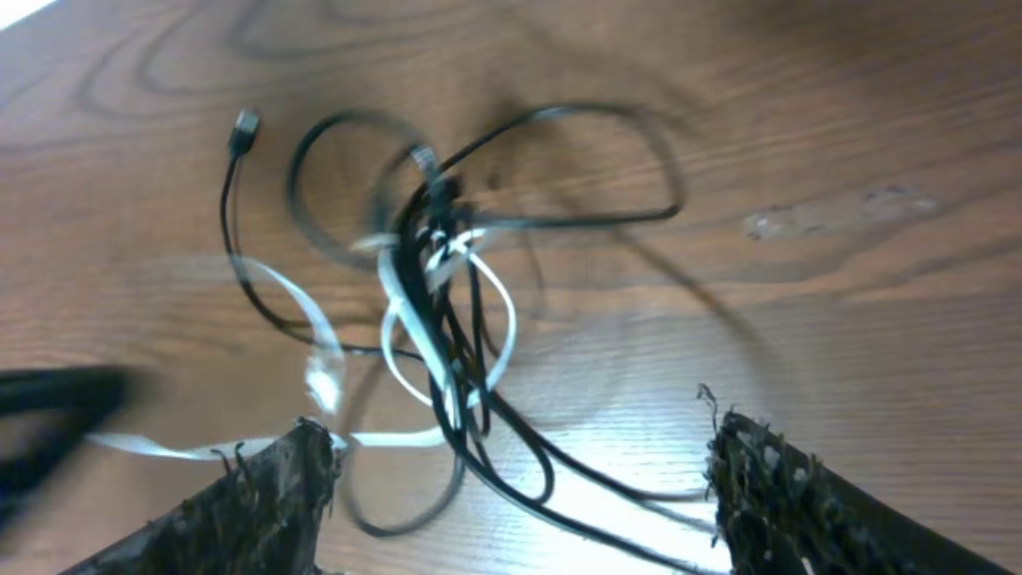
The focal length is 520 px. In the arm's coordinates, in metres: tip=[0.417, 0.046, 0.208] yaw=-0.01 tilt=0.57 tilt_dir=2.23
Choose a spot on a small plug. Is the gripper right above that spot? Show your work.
Small plug: pixel (246, 126)
Where the gripper would land: (646, 351)
Error right in the image ≈ -0.300 m
Error up in the image ≈ 0.159 m
Image right, in the arm's axes = (cos(yaw), sin(yaw)) = (cos(-0.01), sin(-0.01)) = (1.000, -0.010)
Image up, in the arm's axes = (-sin(yaw), cos(yaw)) = (0.010, 1.000)
Move = error right × image right + error up × image up = -0.300 × (1.000, -0.010) + 0.159 × (0.010, 1.000) = (-0.298, 0.162) m
Goal = tip + move = (0.417, 0.046) + (-0.298, 0.162) = (0.119, 0.208) m
Length of the move = √((-0.298)² + 0.162²) = 0.339 m
Lined up (within 0.02 m)? 0.339 ≥ 0.02, so no
